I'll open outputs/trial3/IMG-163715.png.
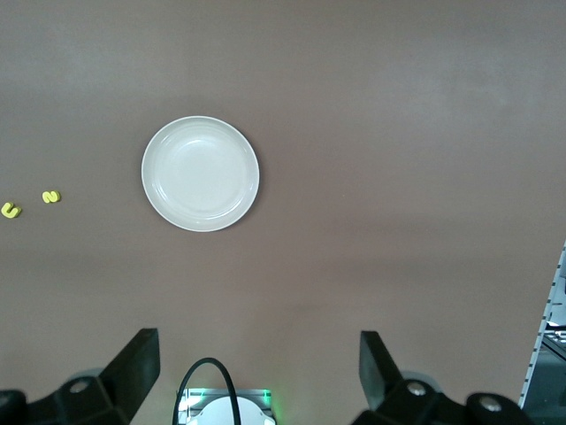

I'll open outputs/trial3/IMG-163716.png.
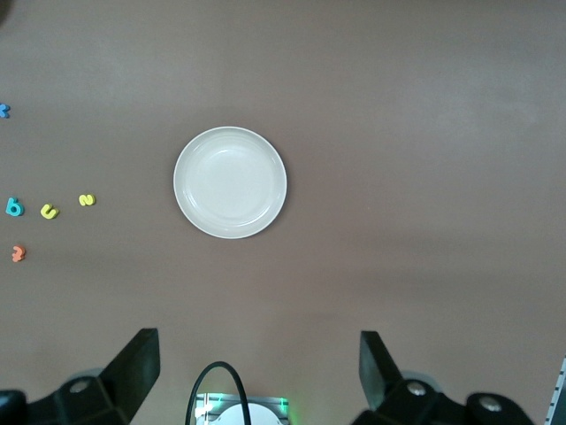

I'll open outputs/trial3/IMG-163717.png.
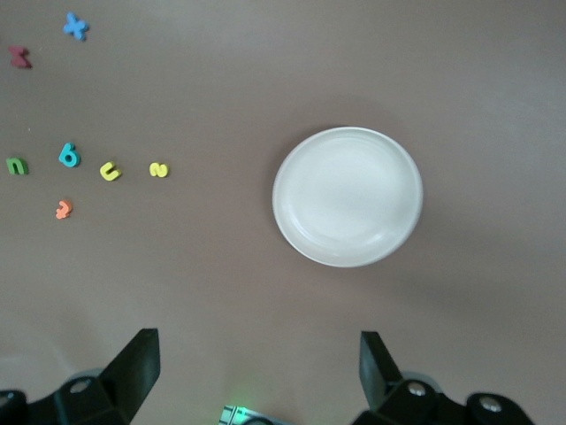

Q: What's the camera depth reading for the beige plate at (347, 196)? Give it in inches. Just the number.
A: 19.1
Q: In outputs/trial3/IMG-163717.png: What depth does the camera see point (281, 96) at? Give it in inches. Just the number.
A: 17.7
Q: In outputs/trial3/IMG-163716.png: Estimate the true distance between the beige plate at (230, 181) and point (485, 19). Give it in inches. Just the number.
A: 20.5
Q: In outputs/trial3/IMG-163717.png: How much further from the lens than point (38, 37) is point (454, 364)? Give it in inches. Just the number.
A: 4.7
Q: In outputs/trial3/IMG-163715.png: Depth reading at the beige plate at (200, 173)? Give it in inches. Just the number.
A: 23.9
